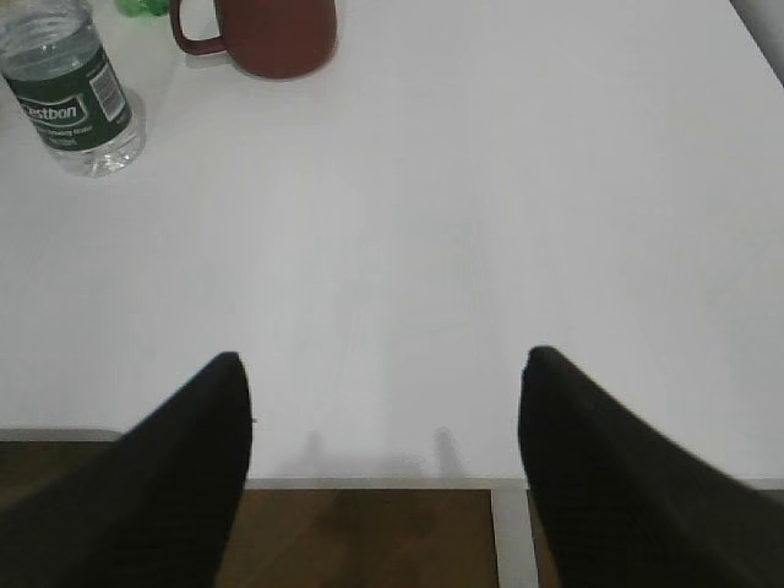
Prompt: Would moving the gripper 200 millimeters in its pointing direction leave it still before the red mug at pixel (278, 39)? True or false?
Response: true

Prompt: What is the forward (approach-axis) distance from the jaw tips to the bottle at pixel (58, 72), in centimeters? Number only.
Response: 24.4

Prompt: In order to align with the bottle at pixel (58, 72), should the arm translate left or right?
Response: left

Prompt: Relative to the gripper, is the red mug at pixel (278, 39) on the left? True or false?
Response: true

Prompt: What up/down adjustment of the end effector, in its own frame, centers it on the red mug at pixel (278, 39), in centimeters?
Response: up 4.7

